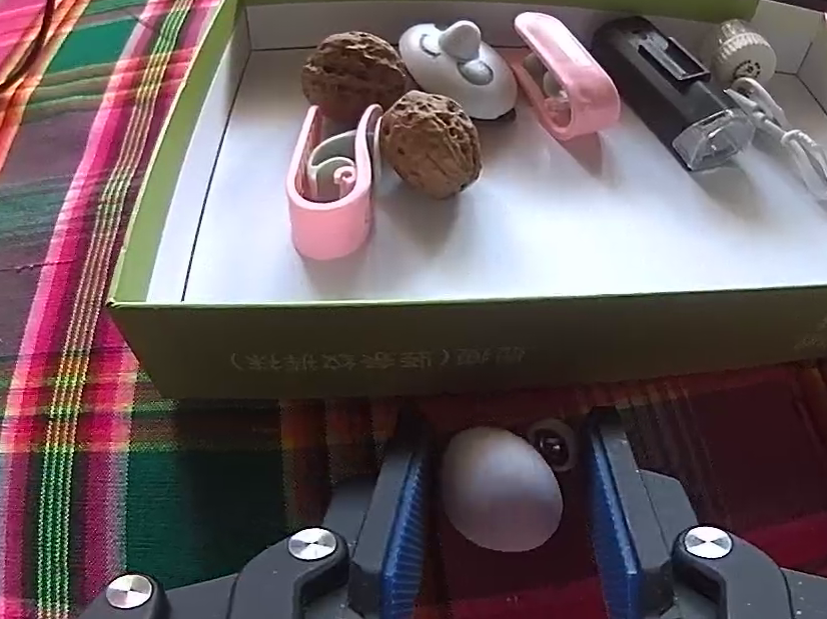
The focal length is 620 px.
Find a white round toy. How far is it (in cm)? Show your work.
Position in the image: (497, 485)
Opposite edges: (441, 489), (560, 489)
Size in pixels = 560 - 441 = 119 px
Actual size ~ 2.1 cm
Depth = focal length * actual size / size in pixels = 620 * 2.1 / 119 = 10.9 cm
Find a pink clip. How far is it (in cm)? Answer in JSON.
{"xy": [569, 92], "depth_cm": 18.1}
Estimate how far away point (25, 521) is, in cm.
9.9
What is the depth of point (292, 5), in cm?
19.7
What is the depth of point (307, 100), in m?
0.192
